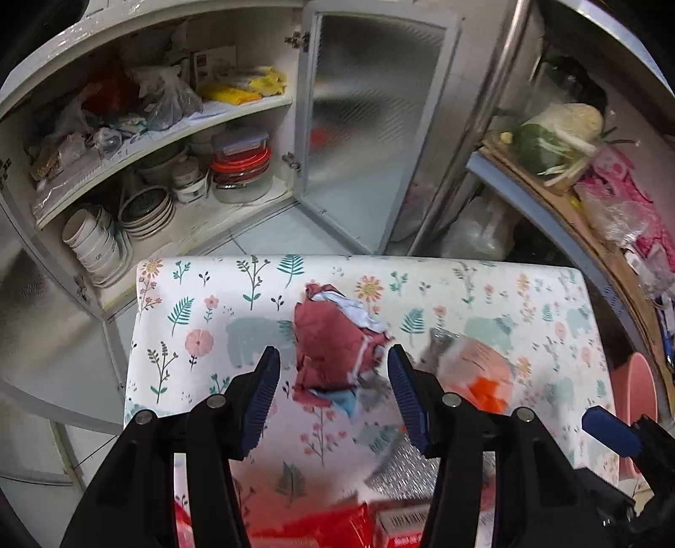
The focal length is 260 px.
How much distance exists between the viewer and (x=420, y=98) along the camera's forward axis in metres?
0.363

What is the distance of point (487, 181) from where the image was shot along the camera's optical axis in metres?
0.367

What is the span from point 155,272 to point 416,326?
211 millimetres

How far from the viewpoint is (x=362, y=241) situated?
2.484ft

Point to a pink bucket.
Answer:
(633, 392)

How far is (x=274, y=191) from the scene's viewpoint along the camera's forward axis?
84.2 centimetres

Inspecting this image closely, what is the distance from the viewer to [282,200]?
862 millimetres

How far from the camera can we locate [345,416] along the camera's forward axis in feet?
0.492

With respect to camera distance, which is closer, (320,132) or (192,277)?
(192,277)

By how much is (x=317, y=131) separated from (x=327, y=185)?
0.170 meters

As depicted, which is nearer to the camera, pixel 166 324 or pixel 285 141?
pixel 166 324

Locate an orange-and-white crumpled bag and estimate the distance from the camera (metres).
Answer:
[476, 371], 0.118 metres

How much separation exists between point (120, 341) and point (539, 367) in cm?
90.2

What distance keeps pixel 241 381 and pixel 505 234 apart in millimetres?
572

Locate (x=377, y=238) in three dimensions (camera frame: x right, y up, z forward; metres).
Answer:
(0.113, 0.130, 0.696)

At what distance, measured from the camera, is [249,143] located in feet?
2.206

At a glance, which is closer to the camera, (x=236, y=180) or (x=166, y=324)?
(x=166, y=324)

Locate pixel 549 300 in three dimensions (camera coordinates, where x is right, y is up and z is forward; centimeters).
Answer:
(24.4, -1.6, 22.1)

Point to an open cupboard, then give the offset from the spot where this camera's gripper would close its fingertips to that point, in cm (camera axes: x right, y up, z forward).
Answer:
[168,168], offset (-58.4, 44.6, 57.2)

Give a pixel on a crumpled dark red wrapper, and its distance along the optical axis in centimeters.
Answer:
[333, 345], 12.9 centimeters

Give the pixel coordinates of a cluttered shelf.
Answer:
[569, 202]

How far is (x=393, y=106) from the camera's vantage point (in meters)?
0.418
